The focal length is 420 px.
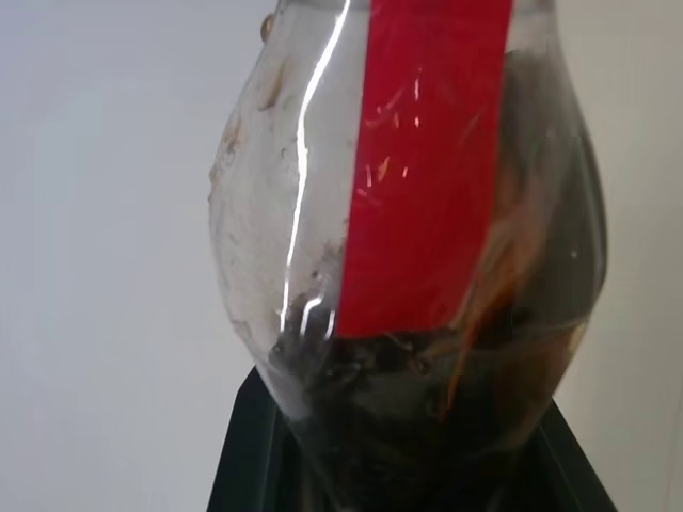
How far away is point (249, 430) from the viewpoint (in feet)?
0.208

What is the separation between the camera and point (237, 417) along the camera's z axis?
6.6cm

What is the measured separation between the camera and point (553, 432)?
0.226 ft

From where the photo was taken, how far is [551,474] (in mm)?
61

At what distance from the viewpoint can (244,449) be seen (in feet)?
0.203
